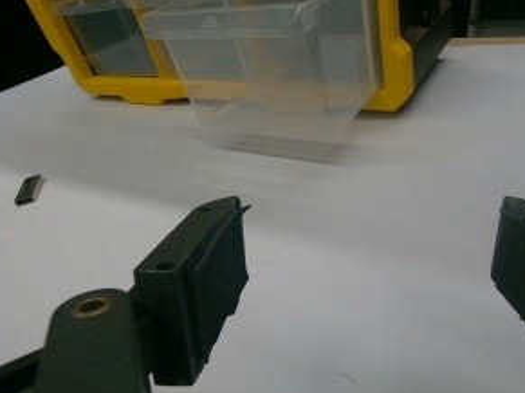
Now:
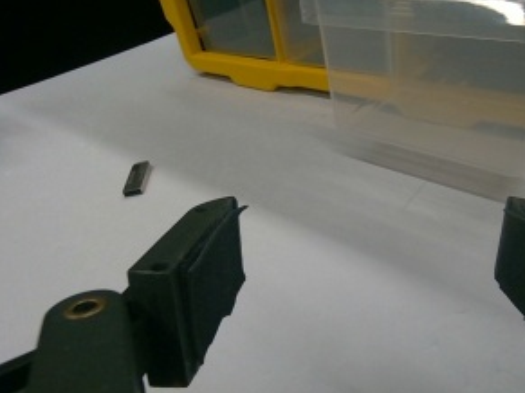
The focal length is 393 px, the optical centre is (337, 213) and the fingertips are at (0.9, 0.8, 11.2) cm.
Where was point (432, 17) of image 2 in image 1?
[231, 24]
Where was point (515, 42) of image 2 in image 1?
[294, 37]
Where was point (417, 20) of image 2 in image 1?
[222, 28]
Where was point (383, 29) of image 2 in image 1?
[214, 38]
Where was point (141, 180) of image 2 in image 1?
[33, 190]
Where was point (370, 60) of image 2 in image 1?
[225, 66]
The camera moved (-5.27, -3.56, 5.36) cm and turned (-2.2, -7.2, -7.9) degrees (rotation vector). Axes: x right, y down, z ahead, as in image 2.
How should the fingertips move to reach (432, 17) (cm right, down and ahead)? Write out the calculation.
Match in image 1: (231, 24)
Lens distortion: small
With the camera's turn undone = (231, 24) rotated by (2.2, 7.2, 7.9) degrees = (308, 0)
Shift in x = 308 - 432 = -124 px
Pixels from centre = 308 - 337 = -29 px
Depth = (focal length * move right - pixels from centre * move ahead) / shift = (393 * (-5.27) - (-29) * 5.36) / (-124) = (-2071.11 - (-155.44)) / (-124) = -1915.67 / (-124) = 15.4 cm
Right of the camera = (x - centre x) * depth / focal length = (432 - 337) * 15.4 / 393 = 3.7 cm
Down from the camera = (y - centre y) * depth / focal length = (17 - 213) * 15.4 / 393 = -7.7 cm
From the fingertips = (right, down, depth) - fingertips = (3.7, -7.7, 15.4) - (0.9, 0.8, 11.2) = (2.8, -8.5, 4.2) cm
Would the fingertips close on that exact spot? no
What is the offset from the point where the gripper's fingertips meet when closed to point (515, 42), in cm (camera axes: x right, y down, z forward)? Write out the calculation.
Match in image 1: (294, 37)
Lens distortion: small
With the camera's turn undone = (294, 37) rotated by (2.2, 7.2, 7.9) degrees = (369, 18)
Shift in x = 369 - 515 = -146 px
Pixels from centre = 369 - 337 = 32 px
Depth = (focal length * move right - pixels from centre * move ahead) / shift = (393 * (-5.27) - 32 * 5.36) / (-146) = (-2071.11 - 171.52) / (-146) = -2242.63 / (-146) = 15.4 cm
Right of the camera ≈ 7.0 cm
Down from the camera ≈ -6.8 cm
From the fingertips = (right, down, depth) - fingertips = (7.0, -6.8, 15.4) - (0.9, 0.8, 11.2) = (6.1, -7.6, 4.2) cm
Would the fingertips close on that exact spot? no
